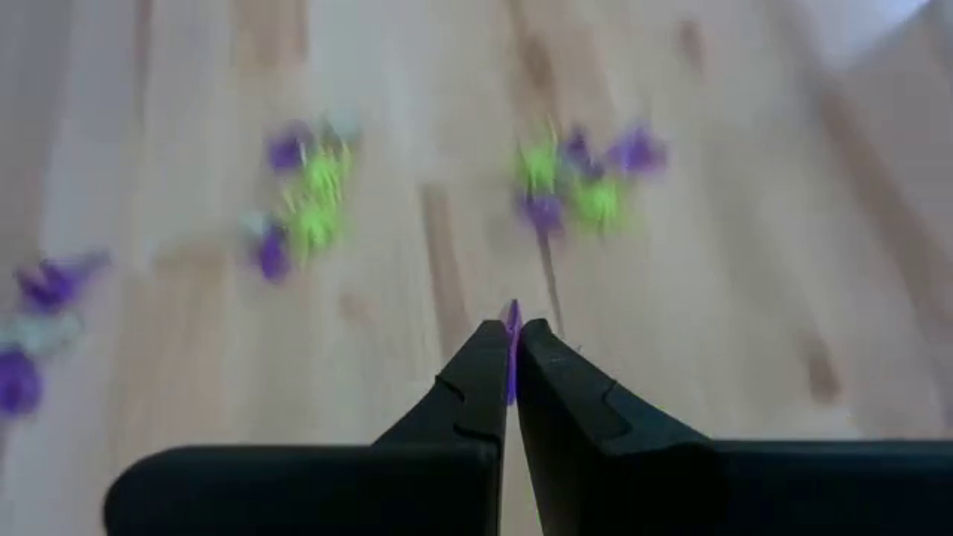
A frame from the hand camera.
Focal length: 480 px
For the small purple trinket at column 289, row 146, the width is 2 cm.
